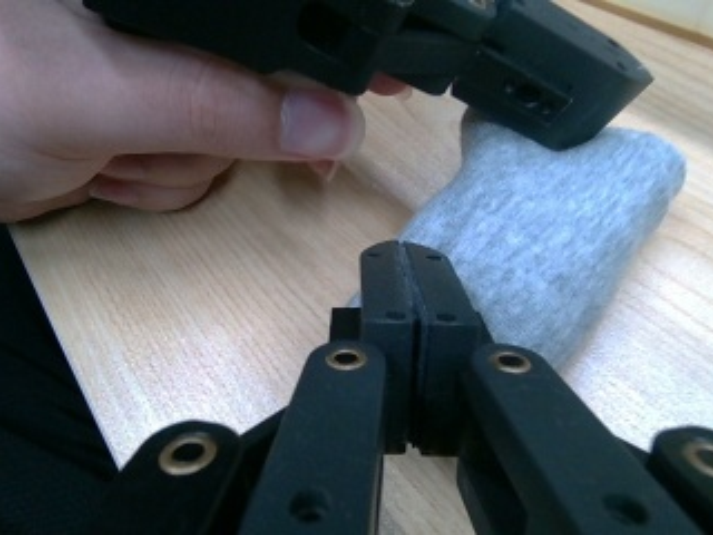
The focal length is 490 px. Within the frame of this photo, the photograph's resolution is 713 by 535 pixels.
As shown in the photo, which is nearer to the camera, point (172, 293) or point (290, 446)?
point (290, 446)

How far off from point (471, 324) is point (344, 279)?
0.068 metres

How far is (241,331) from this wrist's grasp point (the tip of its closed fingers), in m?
0.047

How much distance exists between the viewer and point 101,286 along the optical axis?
14.9 centimetres

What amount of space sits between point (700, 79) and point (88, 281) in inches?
8.16

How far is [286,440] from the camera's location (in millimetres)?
53

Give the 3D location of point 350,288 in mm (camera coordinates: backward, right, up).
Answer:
(-134, -1, -6)

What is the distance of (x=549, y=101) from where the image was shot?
10.6 cm

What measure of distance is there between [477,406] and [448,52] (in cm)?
6.7

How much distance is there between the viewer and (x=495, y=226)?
108 mm

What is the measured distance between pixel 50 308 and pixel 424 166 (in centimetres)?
12.4

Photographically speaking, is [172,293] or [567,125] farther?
[172,293]

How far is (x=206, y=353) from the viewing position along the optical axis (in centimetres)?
13.0

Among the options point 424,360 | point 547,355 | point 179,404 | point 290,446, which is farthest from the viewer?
point 179,404

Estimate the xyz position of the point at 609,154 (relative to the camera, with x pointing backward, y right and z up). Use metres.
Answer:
(-0.110, 0.058, 0.026)

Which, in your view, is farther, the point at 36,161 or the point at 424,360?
the point at 36,161

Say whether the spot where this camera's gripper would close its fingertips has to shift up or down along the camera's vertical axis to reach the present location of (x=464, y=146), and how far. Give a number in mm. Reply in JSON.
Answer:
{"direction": "up", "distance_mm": 37}

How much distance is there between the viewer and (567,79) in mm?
102

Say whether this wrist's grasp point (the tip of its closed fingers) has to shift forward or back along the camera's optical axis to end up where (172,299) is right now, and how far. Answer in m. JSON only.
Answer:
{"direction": "forward", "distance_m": 0.029}

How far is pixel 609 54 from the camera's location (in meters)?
0.104

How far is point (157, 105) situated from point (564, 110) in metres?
0.087

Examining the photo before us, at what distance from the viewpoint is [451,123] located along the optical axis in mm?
164

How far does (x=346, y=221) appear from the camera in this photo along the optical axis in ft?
0.484

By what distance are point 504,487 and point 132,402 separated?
0.329ft

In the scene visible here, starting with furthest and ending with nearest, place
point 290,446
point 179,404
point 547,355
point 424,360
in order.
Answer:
point 179,404
point 547,355
point 424,360
point 290,446

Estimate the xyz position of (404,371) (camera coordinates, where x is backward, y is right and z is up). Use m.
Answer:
(-0.075, 0.007, -0.016)

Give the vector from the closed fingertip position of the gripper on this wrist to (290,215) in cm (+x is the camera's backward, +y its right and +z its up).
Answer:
(-4.0, -3.0, 2.3)
